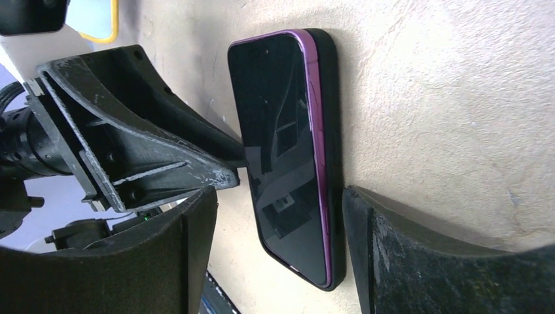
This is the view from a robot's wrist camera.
Operator: So how far away from us is point (x=32, y=152) in this picture?
1) 94mm 2) 195mm
Robot: 2) 195mm
Operator: What distance is point (x=540, y=203) from the camera at?
1) 165mm 2) 50mm 3) 91mm
Robot: 3) 91mm
Operator: Q: distance between point (x=540, y=203) and point (x=32, y=152)?
1) 278mm 2) 609mm 3) 1335mm
Robot: 1) 278mm
Operator: Estimate the true distance between point (x=480, y=235) and point (x=485, y=259).
1) 43mm 2) 77mm
Robot: 2) 77mm
Operator: How much distance lies between point (x=215, y=74) and point (x=435, y=290), point to point?
1) 63mm 2) 206mm 3) 93mm 4) 139mm
Robot: 2) 206mm
Operator: Please tell me whether point (x=92, y=145) or point (x=215, y=74) is farther from the camera.
1) point (x=92, y=145) 2) point (x=215, y=74)
Robot: 2) point (x=215, y=74)
Operator: please estimate depth for point (x=480, y=235)
1) 64mm 2) 38mm 3) 23mm 4) 108mm
Robot: 4) 108mm
Operator: Depth of point (x=485, y=259) from the viewer?
1) 45mm 2) 88mm
Robot: 1) 45mm
